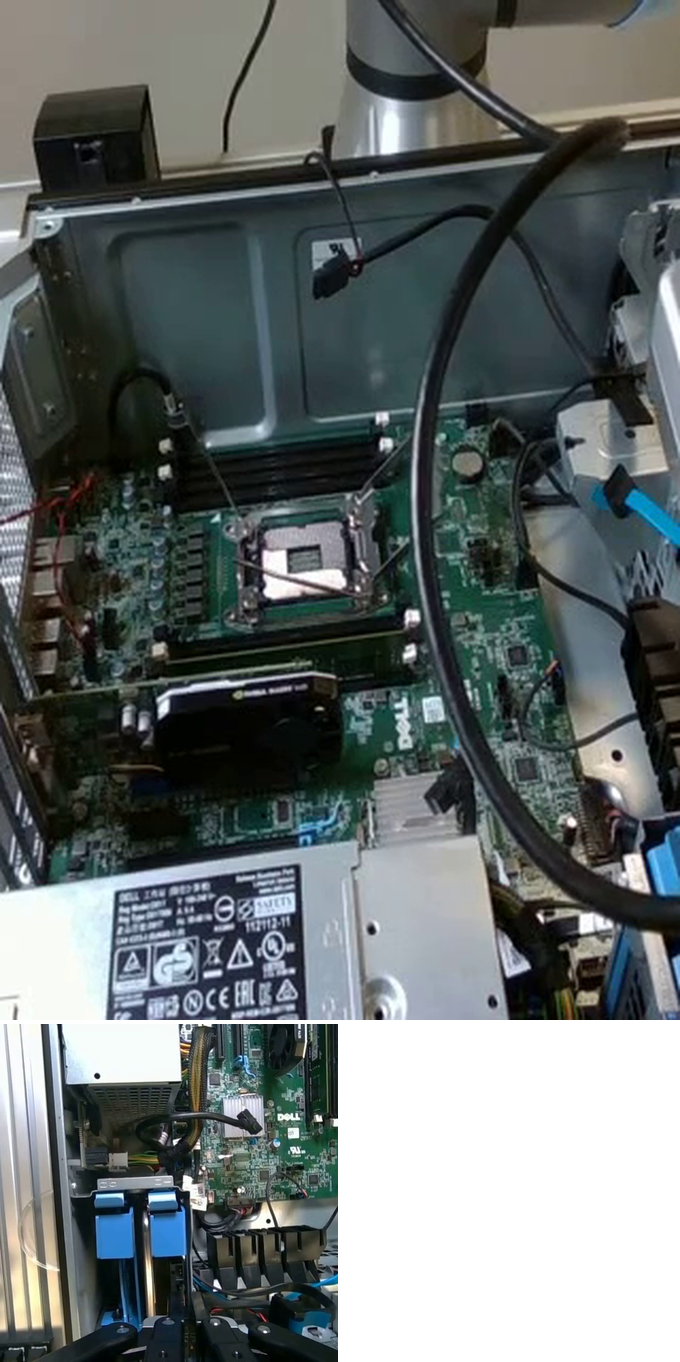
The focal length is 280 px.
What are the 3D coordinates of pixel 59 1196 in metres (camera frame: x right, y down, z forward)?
(-0.058, 0.002, 0.144)

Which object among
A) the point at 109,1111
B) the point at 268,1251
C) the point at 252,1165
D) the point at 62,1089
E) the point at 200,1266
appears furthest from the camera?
the point at 252,1165

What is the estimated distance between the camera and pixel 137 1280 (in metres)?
0.197

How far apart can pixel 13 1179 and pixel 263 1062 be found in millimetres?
306

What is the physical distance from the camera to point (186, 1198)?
163 millimetres

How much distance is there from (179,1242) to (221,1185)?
0.528ft

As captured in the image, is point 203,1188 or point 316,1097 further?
point 316,1097

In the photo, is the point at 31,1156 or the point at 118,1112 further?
the point at 31,1156

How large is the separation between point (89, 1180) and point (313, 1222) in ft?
0.899

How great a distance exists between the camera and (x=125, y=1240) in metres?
0.160

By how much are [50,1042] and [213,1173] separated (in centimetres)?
20.2

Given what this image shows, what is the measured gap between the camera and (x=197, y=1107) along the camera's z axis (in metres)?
0.221

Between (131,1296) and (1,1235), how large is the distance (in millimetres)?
202

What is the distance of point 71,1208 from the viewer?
0.482 feet

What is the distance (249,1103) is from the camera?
29.6 cm

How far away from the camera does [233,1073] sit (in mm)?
300

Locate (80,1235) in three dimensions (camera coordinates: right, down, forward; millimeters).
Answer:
(-52, 25, 162)

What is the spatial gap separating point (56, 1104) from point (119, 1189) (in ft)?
0.183

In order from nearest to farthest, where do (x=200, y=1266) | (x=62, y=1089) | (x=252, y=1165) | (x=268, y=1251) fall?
(x=62, y=1089), (x=268, y=1251), (x=200, y=1266), (x=252, y=1165)

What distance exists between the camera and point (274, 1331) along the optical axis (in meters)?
0.099

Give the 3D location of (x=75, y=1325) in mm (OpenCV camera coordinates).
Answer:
(-51, 72, 147)

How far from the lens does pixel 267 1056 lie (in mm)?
302

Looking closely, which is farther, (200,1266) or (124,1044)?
(200,1266)
